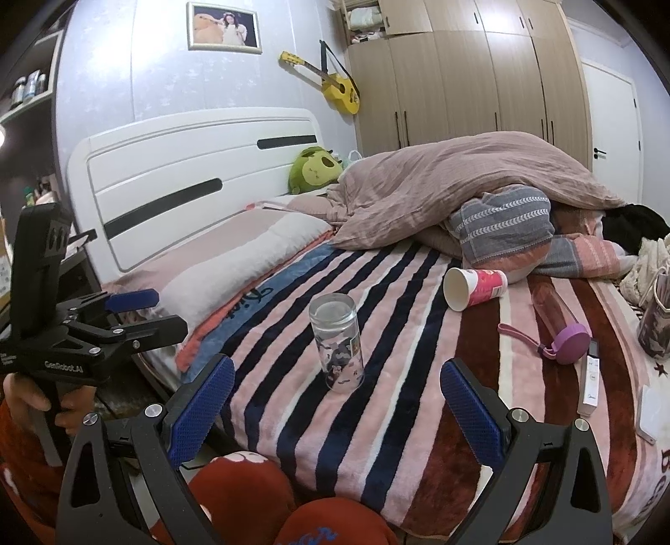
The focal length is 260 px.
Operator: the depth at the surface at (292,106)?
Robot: 54.8 inches.
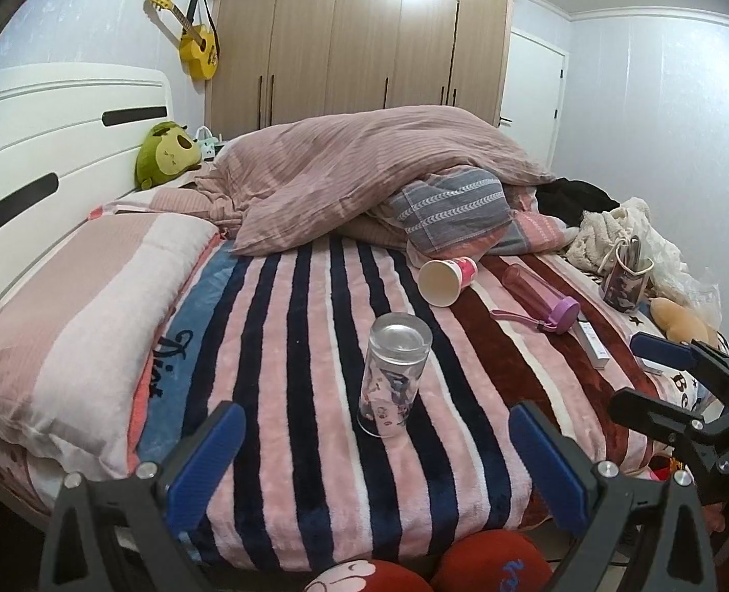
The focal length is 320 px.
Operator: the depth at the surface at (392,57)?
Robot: 67.6 inches.
